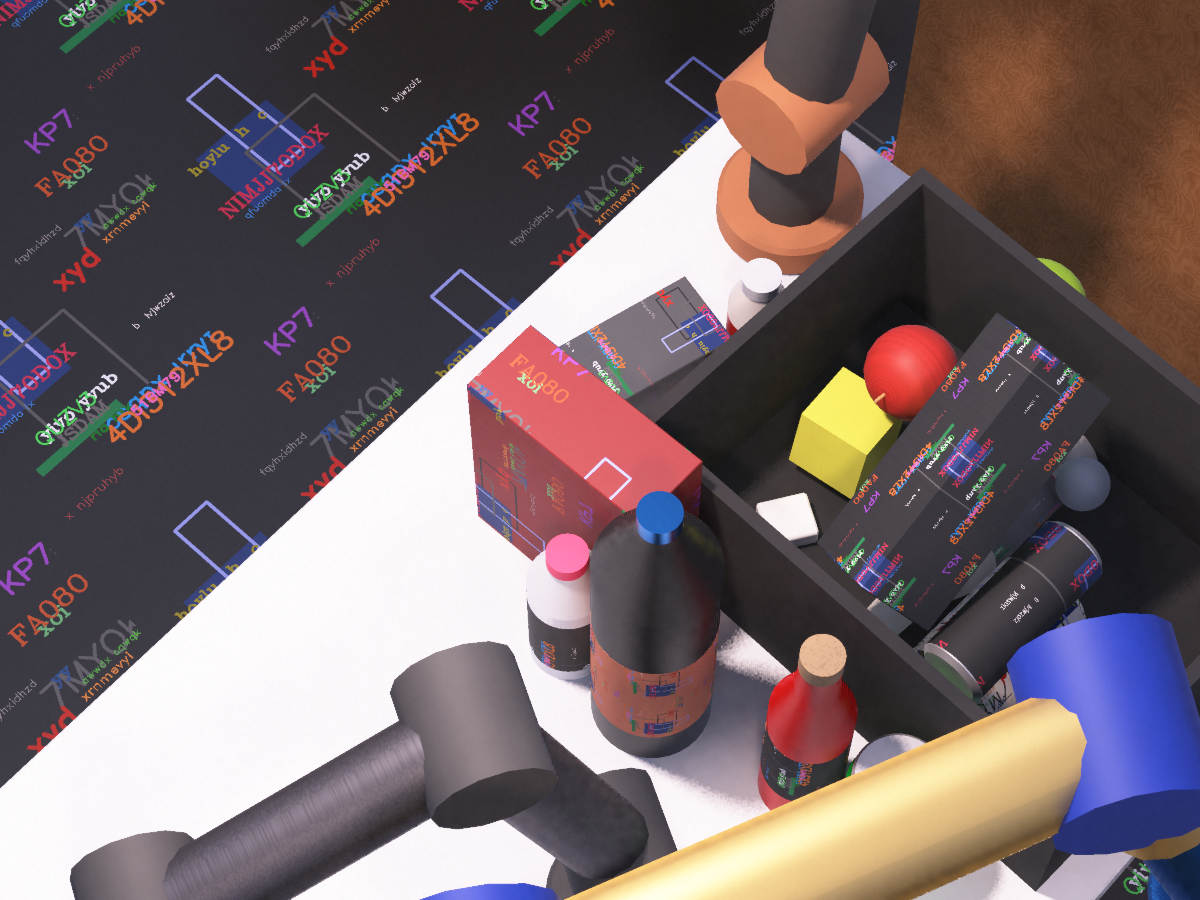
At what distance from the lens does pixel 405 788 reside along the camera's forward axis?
1.534 metres

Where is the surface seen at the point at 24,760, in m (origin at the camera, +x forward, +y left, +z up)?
(2.673, 0.560, -0.302)

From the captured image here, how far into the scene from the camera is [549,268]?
293.3cm

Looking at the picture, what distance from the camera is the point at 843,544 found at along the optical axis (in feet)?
6.139

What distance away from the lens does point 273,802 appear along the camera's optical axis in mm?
1552

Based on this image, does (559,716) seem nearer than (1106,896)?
Yes

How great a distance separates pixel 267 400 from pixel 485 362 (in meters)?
0.777

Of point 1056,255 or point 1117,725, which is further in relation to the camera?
point 1056,255

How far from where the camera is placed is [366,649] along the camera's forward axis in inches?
79.29

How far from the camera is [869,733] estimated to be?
1.967 m

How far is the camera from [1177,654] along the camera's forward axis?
1.413 m

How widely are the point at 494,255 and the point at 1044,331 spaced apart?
1.035m

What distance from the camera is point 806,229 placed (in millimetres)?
2141

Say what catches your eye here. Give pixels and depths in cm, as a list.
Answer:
- box (962, 472): 182.8 cm

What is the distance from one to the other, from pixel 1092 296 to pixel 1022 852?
836 millimetres

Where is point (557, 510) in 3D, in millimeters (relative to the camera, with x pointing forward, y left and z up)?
(1929, 30, -43)

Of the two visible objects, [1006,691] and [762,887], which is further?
[1006,691]

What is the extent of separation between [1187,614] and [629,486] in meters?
0.461
